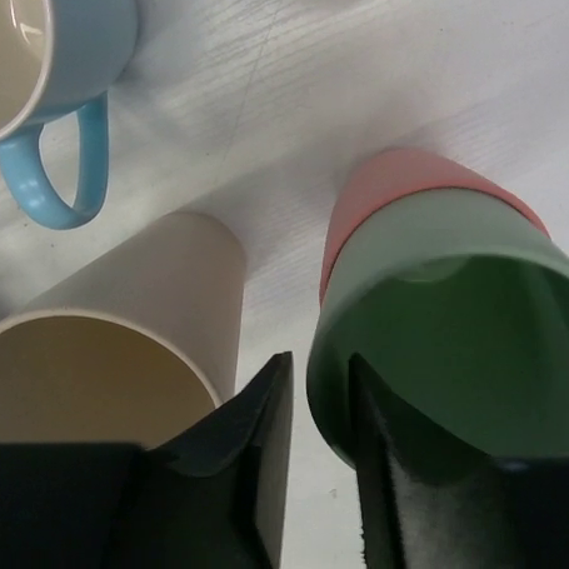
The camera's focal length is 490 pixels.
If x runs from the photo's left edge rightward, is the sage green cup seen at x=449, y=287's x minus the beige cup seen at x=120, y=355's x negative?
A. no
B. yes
A. no
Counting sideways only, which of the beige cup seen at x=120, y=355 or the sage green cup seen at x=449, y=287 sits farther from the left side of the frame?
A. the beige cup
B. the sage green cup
B. the sage green cup
